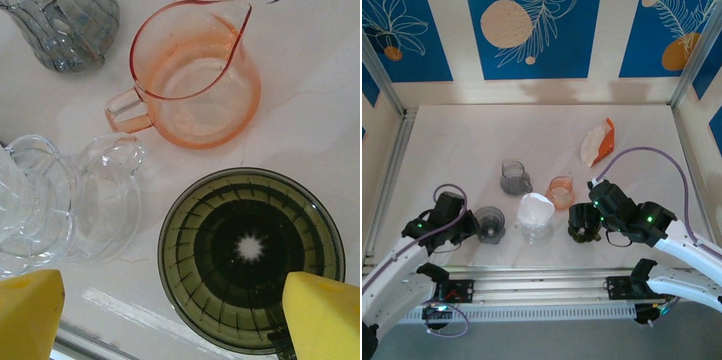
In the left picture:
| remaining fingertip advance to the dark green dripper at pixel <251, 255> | 122mm. |
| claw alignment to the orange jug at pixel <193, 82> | Right 20mm and up 28mm. |
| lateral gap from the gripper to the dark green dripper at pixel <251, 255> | Right 66mm. |
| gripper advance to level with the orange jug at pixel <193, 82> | 230mm. |
